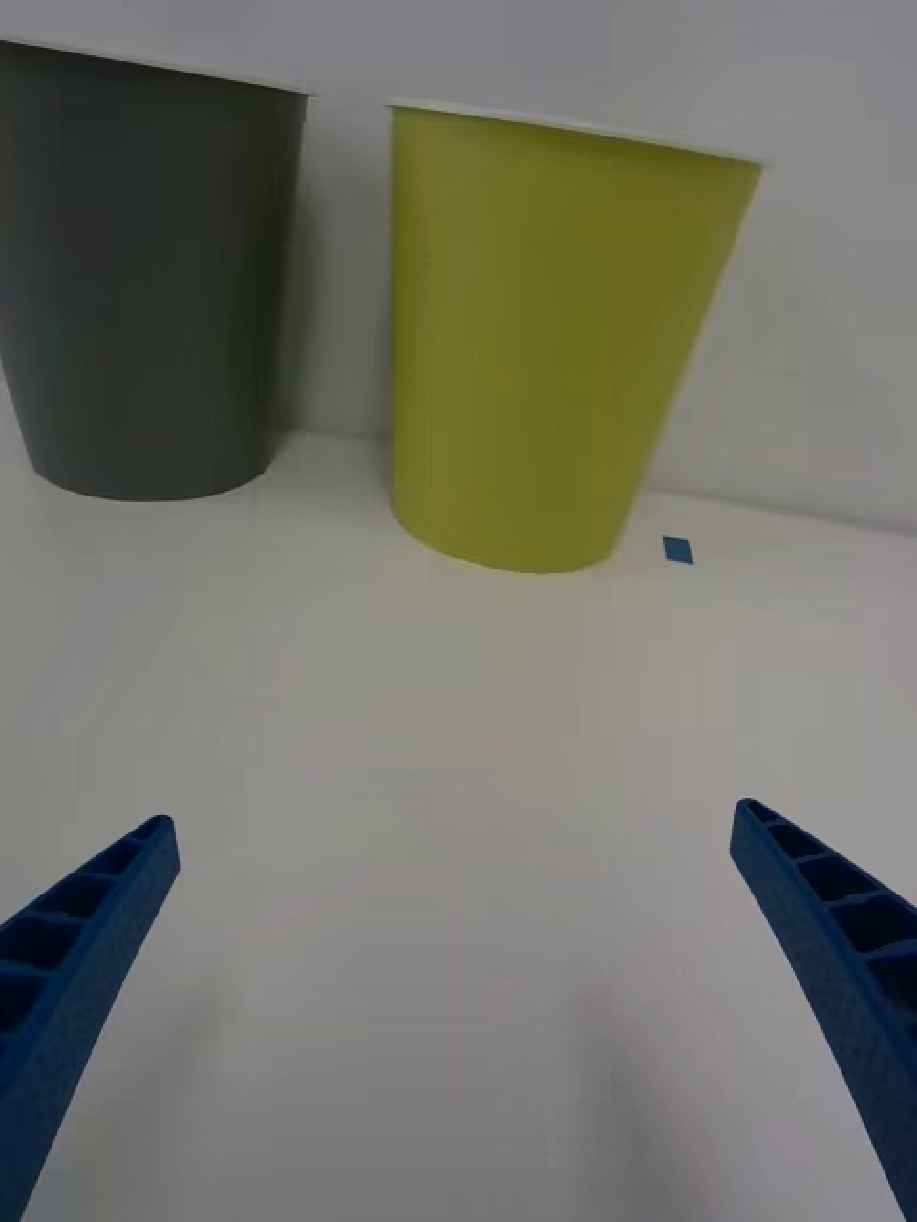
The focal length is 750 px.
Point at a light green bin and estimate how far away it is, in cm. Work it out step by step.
Pixel: (545, 344)
Opposite edges: (513, 569), (578, 131)
Size in pixels = sqrt((578 - 513)^2 + (569 - 131)^2) = 443 px
Actual size ≈ 22.7 cm
Distance from the camera = focal length * actual size / size in pixels = 750 * 22.7 / 443 = 38.4 cm
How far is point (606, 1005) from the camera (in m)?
0.23
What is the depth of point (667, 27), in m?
0.45
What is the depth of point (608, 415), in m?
0.41
